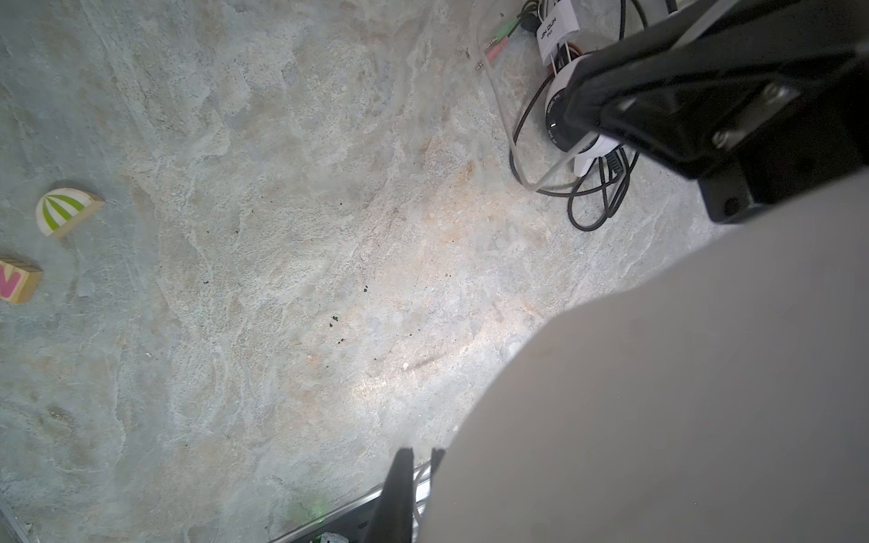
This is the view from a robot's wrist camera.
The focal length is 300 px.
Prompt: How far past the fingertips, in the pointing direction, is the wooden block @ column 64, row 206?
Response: 21.4 cm

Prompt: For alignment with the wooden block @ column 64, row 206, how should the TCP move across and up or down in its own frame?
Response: left 31.1 cm, up 3.0 cm

